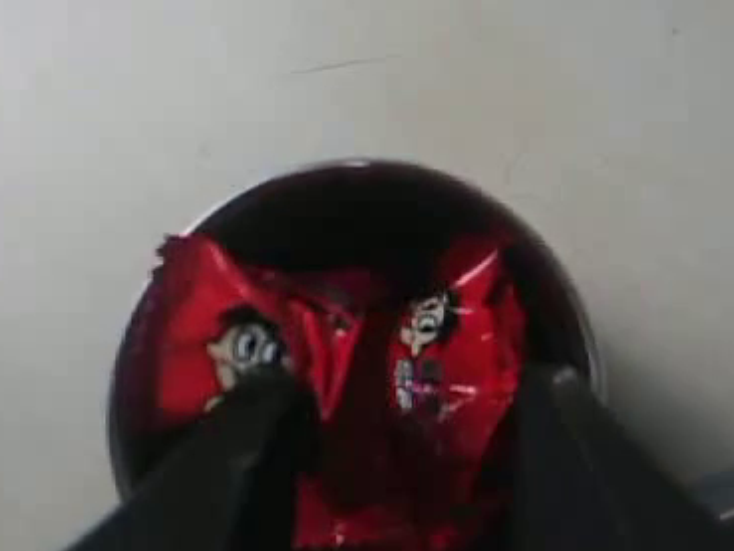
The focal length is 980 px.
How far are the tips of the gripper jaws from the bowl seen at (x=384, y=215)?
Around 1.6 in to the bowl seen at (x=384, y=215).
